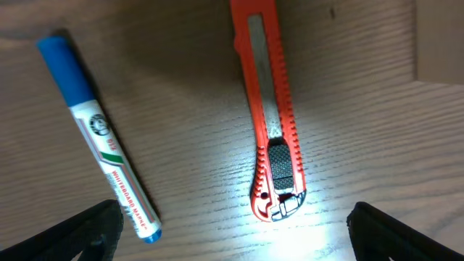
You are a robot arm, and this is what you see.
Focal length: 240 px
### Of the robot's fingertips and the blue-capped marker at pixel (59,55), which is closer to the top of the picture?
the blue-capped marker at pixel (59,55)

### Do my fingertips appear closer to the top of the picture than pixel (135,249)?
yes

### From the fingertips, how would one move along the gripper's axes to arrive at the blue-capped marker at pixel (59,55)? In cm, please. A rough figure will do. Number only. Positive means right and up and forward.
(-10, 5, 6)

